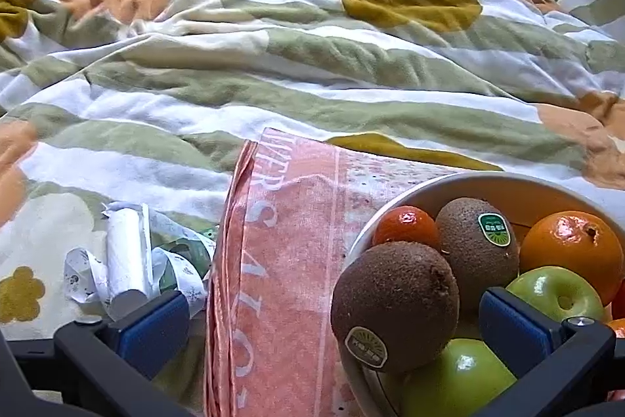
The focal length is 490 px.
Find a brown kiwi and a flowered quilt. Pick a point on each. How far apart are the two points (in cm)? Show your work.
Brown kiwi: at (394, 308), depth ≈ 17.2 cm
Flowered quilt: at (69, 73), depth ≈ 72.3 cm
Offset across the image ≈ 51.9 cm
Depth offset = 72.3 - 17.2 = 55.1 cm
Total distance = √(offset across the image² + depth offset²) = √(51.9² + 55.1²) = 75.7 cm
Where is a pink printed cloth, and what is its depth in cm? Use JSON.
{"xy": [299, 201], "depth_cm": 30.9}
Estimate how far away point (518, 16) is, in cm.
80.5
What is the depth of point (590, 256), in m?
0.226
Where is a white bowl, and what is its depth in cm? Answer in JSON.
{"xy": [525, 201], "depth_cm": 28.9}
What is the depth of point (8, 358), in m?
0.075
